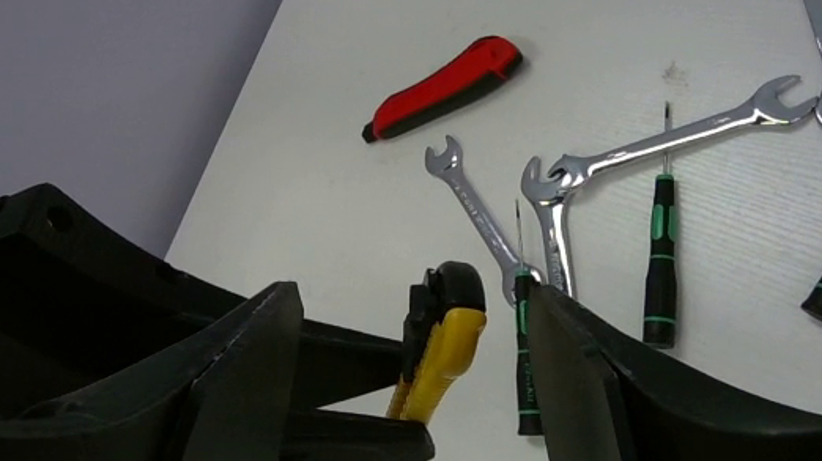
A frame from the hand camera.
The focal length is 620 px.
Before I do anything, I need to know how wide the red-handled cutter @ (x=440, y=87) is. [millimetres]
33
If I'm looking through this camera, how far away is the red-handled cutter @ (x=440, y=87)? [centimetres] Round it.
47
